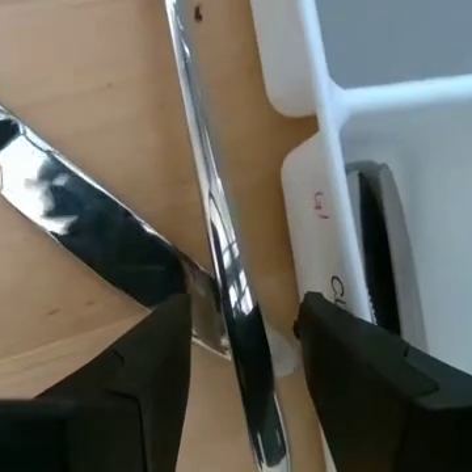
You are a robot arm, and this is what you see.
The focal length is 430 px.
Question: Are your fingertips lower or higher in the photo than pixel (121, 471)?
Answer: higher

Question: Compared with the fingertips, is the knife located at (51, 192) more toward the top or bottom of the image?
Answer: top

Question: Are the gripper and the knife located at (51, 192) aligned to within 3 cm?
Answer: no

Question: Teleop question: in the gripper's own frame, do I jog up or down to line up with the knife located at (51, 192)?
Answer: up

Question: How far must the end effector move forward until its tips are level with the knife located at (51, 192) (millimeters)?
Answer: ~14 mm

